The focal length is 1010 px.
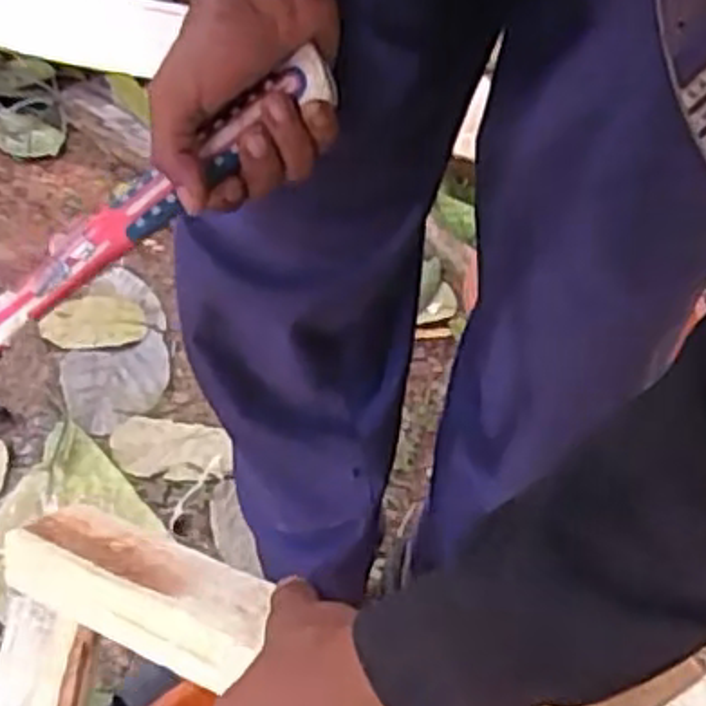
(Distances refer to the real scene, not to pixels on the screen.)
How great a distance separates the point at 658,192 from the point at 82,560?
1.169ft

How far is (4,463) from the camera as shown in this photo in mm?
1023

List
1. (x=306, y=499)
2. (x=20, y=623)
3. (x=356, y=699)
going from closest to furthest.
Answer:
(x=356, y=699)
(x=20, y=623)
(x=306, y=499)

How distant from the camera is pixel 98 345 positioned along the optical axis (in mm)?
1178

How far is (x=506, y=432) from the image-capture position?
0.65 metres

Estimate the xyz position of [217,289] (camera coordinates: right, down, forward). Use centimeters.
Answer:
(-8.3, -3.7, 61.6)

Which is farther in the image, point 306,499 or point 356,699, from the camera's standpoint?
point 306,499

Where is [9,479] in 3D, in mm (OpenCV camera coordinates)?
(-351, 130, 1011)

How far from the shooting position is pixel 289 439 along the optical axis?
69.8cm

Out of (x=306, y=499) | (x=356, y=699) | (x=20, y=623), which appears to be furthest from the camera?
(x=306, y=499)

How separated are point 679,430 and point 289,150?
0.28m

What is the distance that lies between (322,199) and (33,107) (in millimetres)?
1144

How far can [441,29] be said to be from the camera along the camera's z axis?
0.56 metres

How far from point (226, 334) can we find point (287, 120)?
0.17 meters

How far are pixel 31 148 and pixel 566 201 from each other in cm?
115.3

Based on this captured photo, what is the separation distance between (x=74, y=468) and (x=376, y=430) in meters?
0.44

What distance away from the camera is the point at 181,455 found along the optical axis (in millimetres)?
1059

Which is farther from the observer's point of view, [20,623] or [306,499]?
[306,499]

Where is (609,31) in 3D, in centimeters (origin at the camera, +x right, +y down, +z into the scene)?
(12.2, -15.3, 51.2)

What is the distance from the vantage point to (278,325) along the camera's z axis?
62.9cm

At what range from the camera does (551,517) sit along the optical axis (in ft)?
1.09

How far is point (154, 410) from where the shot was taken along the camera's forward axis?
3.712ft
